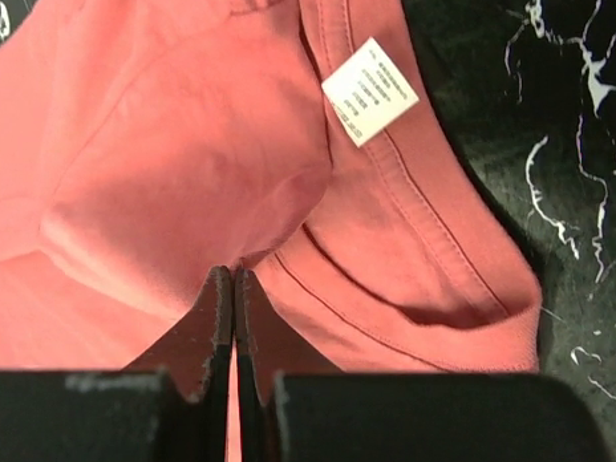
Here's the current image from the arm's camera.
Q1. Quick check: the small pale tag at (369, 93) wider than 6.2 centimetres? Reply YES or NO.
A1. NO

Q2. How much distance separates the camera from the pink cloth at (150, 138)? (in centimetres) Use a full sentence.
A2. The camera is separated from the pink cloth at (150, 138) by 21.6 centimetres.

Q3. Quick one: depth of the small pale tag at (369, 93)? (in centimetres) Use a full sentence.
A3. The camera sees the small pale tag at (369, 93) at a depth of 17.8 centimetres.

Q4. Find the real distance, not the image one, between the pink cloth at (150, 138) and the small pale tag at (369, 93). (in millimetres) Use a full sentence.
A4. A straight line from the pink cloth at (150, 138) to the small pale tag at (369, 93) would be 91 millimetres long.

